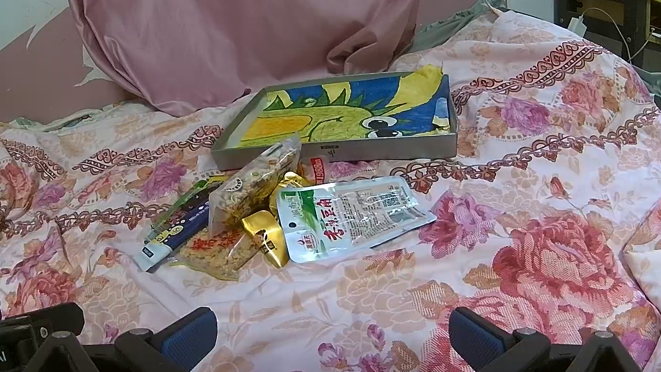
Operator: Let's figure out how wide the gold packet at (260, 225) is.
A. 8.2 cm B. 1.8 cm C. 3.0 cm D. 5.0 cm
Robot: C
